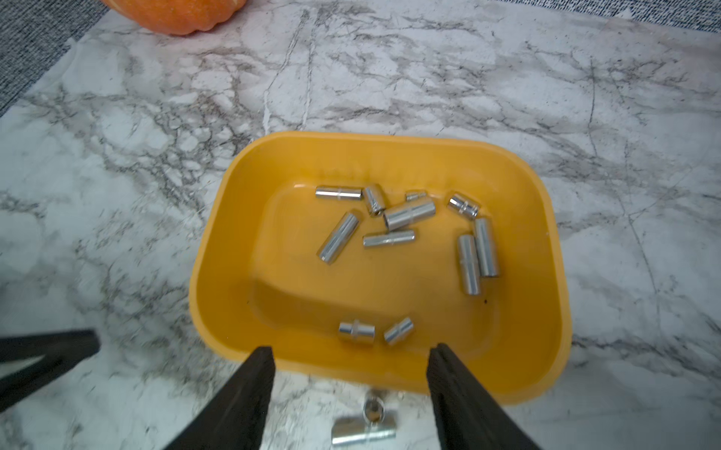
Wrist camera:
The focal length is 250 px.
If someone meant to list the orange pumpkin and the long chrome socket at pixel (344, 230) from right to left but mistakenly went left to right, which would they name first, the orange pumpkin or the long chrome socket?
the orange pumpkin
Tapping the orange pumpkin on its right side as the camera sees it: will that move the orange pumpkin away from the long chrome socket?
yes
If objects were handed over in order from the top of the image to the bottom, which of the long chrome socket or the orange pumpkin would be handed over last?
the long chrome socket
